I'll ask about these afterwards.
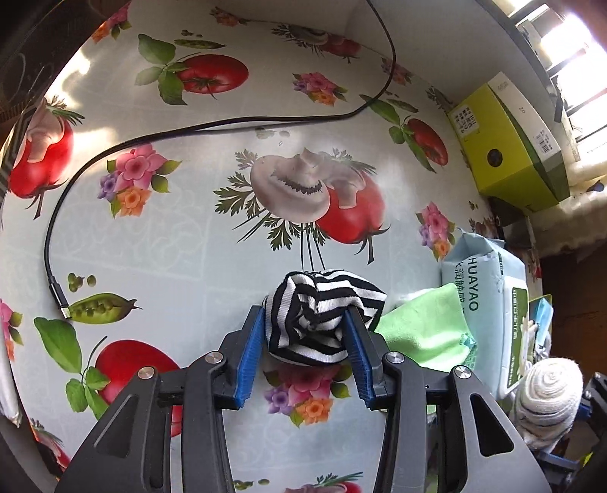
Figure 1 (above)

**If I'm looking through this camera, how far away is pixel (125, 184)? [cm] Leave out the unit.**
11.4

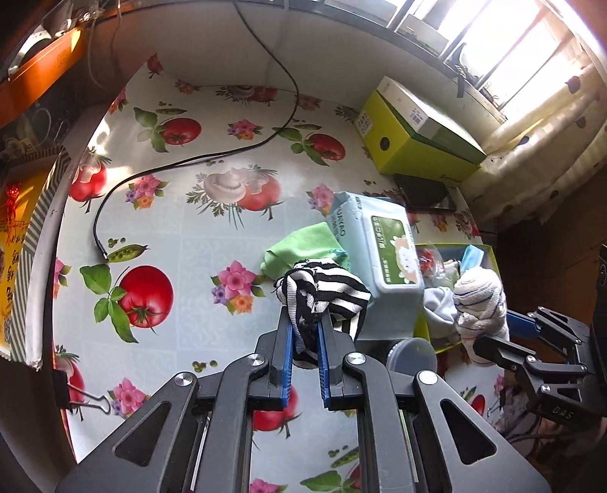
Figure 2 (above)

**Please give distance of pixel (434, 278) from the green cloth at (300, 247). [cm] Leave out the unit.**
20.1

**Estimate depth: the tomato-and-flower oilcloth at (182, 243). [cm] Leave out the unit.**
23.7

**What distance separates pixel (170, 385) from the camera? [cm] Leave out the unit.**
6.1

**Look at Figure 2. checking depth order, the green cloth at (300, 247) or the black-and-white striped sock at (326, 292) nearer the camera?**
black-and-white striped sock

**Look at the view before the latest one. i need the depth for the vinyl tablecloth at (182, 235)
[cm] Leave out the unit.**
12.3

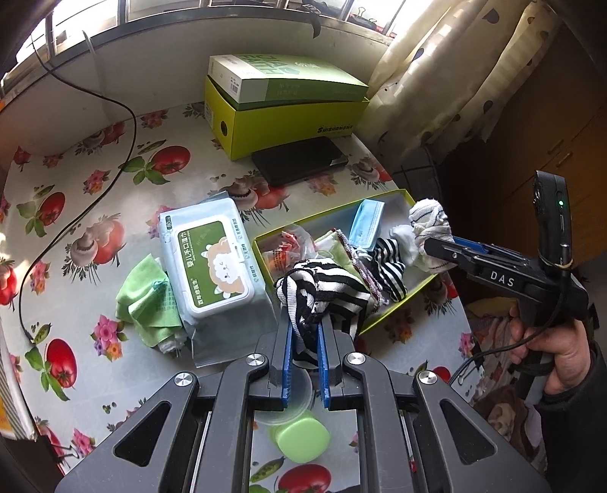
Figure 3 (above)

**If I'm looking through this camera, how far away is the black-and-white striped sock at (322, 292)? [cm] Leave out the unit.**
11.2

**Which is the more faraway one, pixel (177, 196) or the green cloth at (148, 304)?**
pixel (177, 196)

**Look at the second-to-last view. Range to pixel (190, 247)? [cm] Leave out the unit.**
23.9

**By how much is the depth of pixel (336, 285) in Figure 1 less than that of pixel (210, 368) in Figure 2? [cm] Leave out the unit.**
8.0

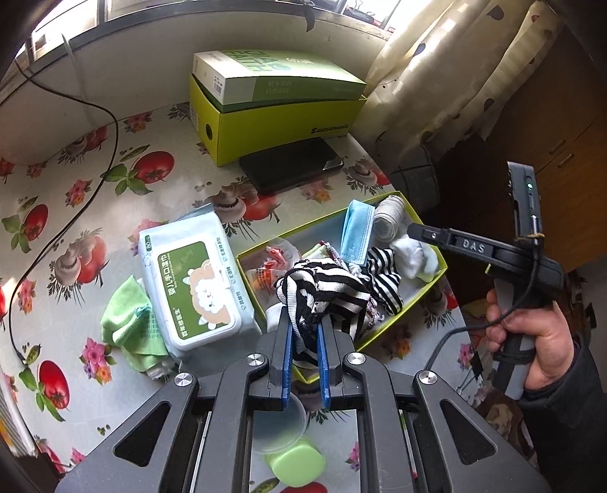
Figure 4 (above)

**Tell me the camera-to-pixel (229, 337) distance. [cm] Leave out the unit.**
18.0

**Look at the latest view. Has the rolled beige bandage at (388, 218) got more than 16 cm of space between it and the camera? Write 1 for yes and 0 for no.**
1

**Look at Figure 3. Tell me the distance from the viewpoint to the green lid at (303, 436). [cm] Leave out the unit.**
16.8

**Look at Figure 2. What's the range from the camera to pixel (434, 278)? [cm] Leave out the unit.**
29.4

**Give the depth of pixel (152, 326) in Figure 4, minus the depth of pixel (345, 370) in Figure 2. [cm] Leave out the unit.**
10.2

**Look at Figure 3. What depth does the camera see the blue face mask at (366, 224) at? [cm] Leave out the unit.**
30.0

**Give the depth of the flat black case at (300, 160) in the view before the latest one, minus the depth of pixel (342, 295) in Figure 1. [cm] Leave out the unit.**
25.0

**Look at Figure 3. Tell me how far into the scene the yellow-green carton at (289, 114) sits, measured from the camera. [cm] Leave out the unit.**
30.8

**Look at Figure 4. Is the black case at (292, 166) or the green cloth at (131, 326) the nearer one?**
green cloth

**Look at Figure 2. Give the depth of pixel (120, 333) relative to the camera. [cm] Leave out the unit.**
17.9

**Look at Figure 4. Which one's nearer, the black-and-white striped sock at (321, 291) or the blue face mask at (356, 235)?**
black-and-white striped sock

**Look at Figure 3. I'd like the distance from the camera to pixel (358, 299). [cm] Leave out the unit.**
12.9

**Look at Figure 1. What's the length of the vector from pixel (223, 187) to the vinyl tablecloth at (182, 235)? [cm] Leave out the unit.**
3.9

